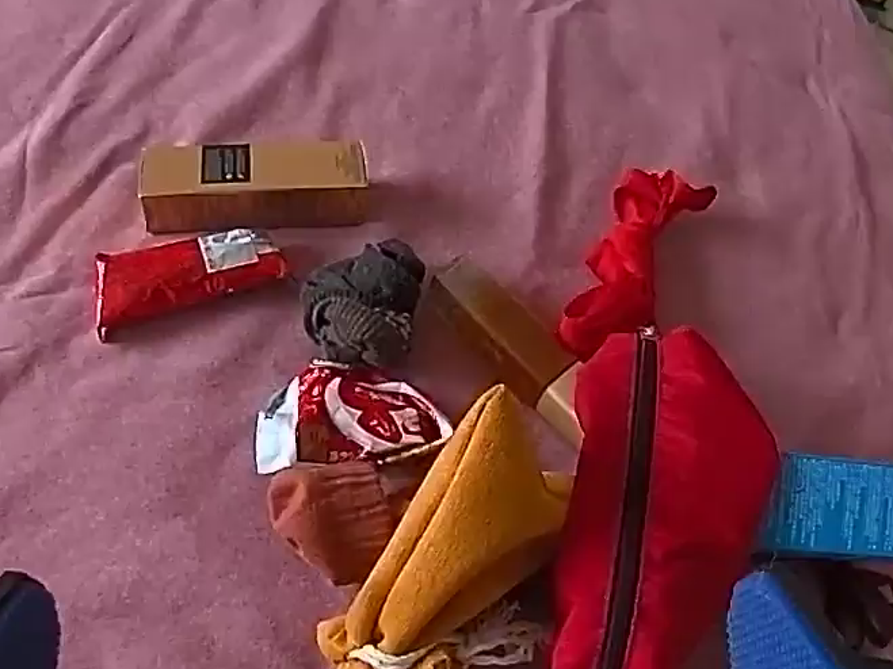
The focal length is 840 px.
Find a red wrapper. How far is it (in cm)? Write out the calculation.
Pixel: (187, 283)
Edges: (95, 300), (268, 242)
Apparent span = √((268 − 95)² + (300 − 242)²) = 182 px
True span ≈ 9.8 cm
Depth = focal length × true span ÷ apparent span = 840 × 9.8 ÷ 182 = 45.2 cm
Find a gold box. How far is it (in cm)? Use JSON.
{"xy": [506, 328], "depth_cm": 42.6}
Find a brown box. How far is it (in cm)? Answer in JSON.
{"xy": [252, 182], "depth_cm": 44.5}
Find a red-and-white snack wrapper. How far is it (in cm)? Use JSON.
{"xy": [370, 416], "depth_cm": 38.2}
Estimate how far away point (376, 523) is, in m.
0.352
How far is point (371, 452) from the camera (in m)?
0.380
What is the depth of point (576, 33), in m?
0.602
